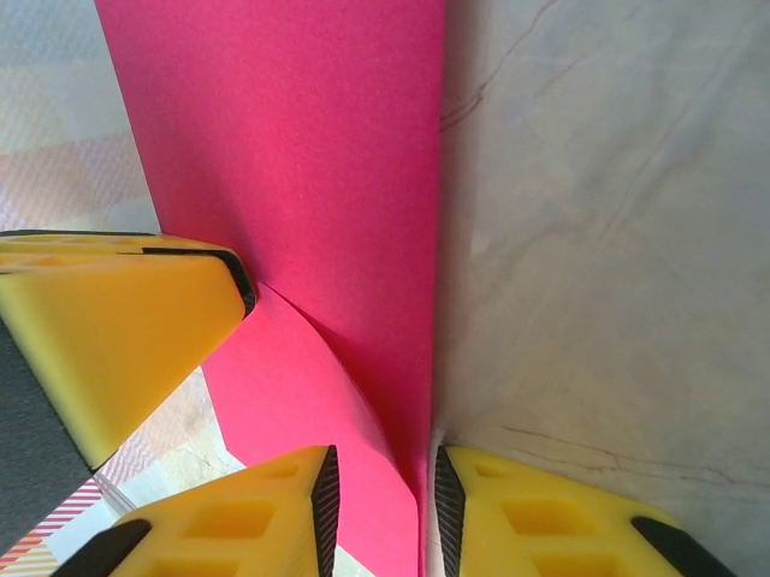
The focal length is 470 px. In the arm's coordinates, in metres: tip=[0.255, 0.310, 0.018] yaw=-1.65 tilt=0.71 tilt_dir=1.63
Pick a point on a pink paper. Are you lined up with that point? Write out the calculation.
Pink paper: pixel (284, 117)
Going straight down, the gripper lands at: (405, 449)
Offset right in the picture ≈ -0.025 m
Offset up in the picture ≈ 0.062 m
Picture right, in the arm's axes = (cos(yaw), sin(yaw)) = (cos(-1.65), sin(-1.65)) = (-0.079, -0.997)
Picture up, in the arm's axes = (-sin(yaw), cos(yaw)) = (0.997, -0.079)
Move = offset right × picture right + offset up × picture up = -0.025 × (-0.079, -0.997) + 0.062 × (0.997, -0.079) = (0.064, 0.020) m
Goal = tip + move = (0.255, 0.310) + (0.064, 0.020) = (0.319, 0.330) m
Distance to move = √(0.064² + 0.020²) = 0.067 m
Lined up (within 0.02 m)? 0.067 ≥ 0.02, so no
